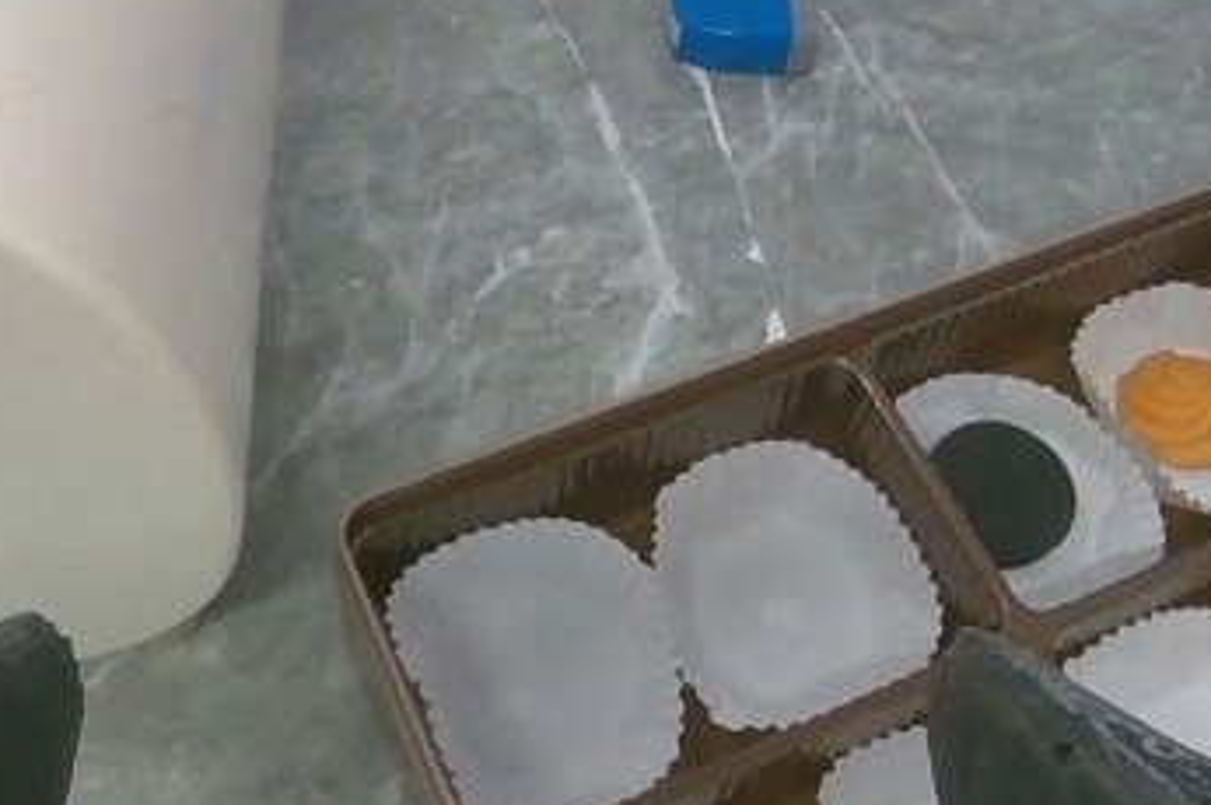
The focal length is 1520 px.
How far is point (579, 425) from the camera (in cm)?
40.7
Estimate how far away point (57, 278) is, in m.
0.245
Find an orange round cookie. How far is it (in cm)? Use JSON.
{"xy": [1188, 407], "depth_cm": 47.3}
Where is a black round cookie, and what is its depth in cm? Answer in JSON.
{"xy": [1002, 467], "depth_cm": 46.0}
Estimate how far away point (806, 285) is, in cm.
50.6
